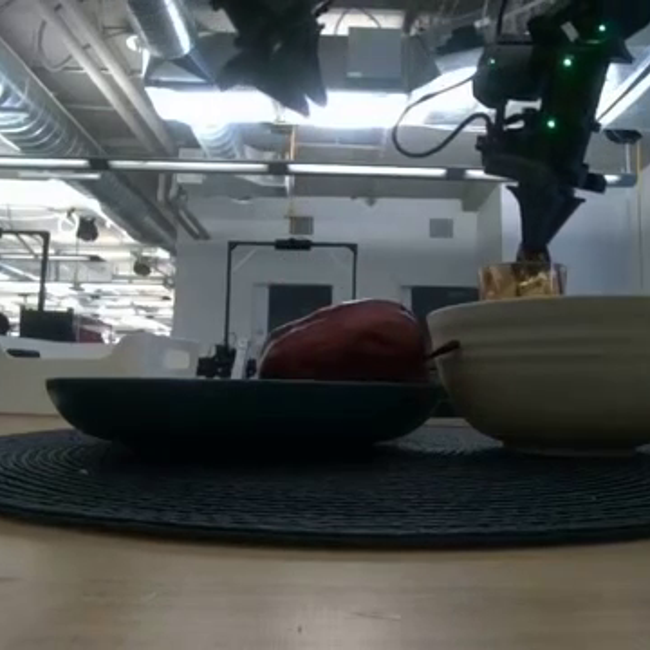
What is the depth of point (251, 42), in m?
0.608
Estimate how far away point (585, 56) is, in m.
0.565
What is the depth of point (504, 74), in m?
0.618
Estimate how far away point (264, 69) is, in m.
0.615
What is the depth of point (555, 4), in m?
0.571
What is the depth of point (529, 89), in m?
0.621
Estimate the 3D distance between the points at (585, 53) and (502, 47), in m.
0.094
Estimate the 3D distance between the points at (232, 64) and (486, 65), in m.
0.273
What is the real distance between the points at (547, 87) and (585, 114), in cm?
4.7
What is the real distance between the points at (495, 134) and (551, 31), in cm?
10.8
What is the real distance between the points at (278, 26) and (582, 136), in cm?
31.7
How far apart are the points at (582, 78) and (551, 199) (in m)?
0.117
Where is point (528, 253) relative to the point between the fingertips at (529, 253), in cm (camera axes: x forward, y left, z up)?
-0.8, 0.5, -0.1
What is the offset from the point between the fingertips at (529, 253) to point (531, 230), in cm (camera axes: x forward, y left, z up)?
-2.2, 0.5, 2.2
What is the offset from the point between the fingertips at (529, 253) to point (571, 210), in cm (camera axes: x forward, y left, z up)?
-1.9, -3.8, 4.4
